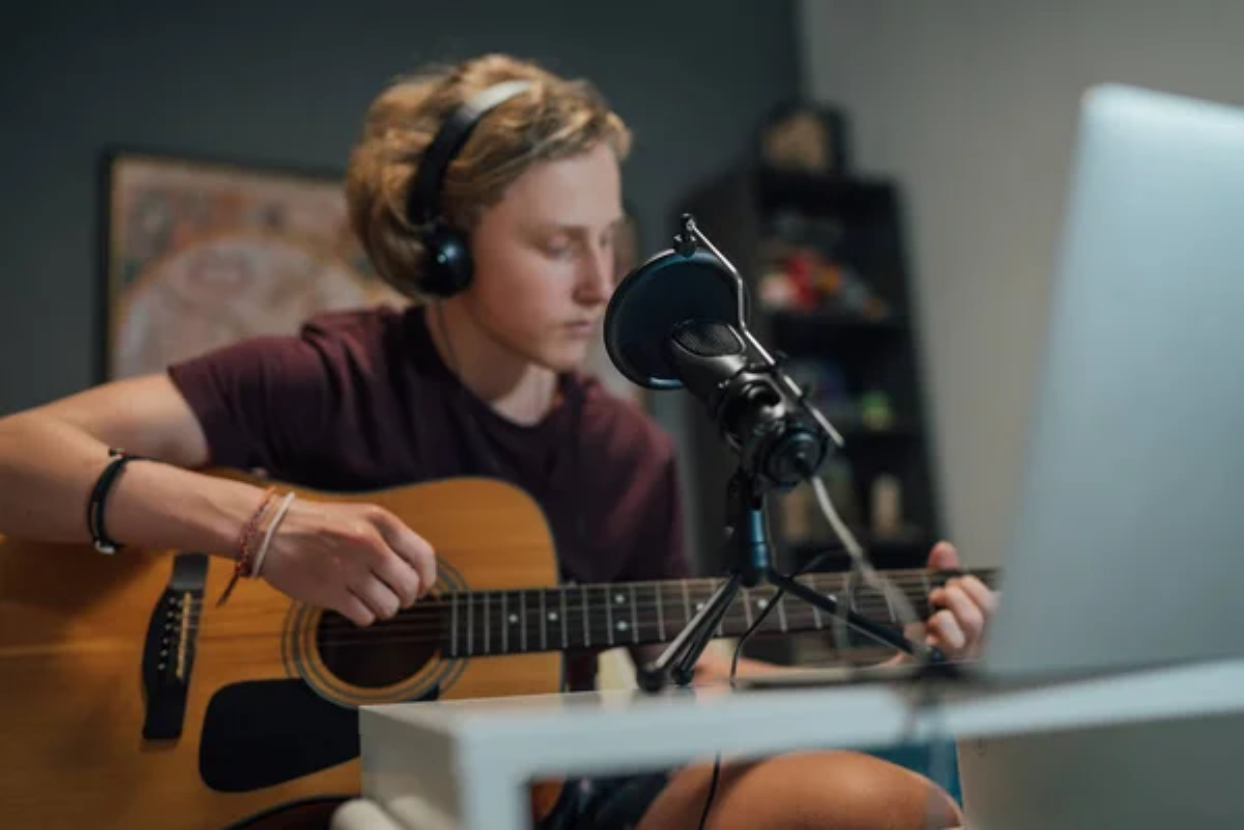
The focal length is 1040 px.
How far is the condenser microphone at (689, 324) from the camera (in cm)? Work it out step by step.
Opposite edges: (632, 270), (815, 475)
True span across the line of sight ≈ 18.7 cm
Span in pixels = √((815 - 632)² + (475 - 270)²) = 275 px
Distance = focal length × true span / span in pixels = 1040 × 18.7 / 275 = 70.7 cm
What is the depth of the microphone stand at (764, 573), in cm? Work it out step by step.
Opposite edges: (655, 658), (933, 656)
True span across the line of sight ≈ 17.6 cm
Span in pixels = √((933 - 655)² + (658 - 656)²) = 278 px
Distance = focal length × true span / span in pixels = 1040 × 17.6 / 278 = 65.8 cm
